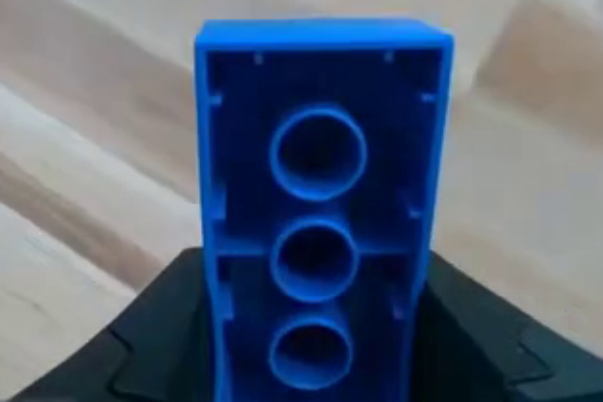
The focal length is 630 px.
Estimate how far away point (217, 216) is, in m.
0.088
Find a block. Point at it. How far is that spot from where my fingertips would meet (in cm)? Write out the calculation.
Where the fingertips would meet: pixel (299, 273), depth ≈ 10.9 cm
Block: pixel (323, 89), depth ≈ 8.3 cm
Forward = object depth - fingertip depth = 8.3 - 10.9 = -2.6 cm
Right of the fingertips ≈ 0.1 cm
Down from the fingertips ≈ -2.9 cm
Total distance = sqrt(forward^2 + right^2 + down^2) = sqrt((-2.6)^2 + 0.1^2 + (-2.9)^2) = 3.9 cm
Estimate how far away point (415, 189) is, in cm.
8.5
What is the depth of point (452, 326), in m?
0.076
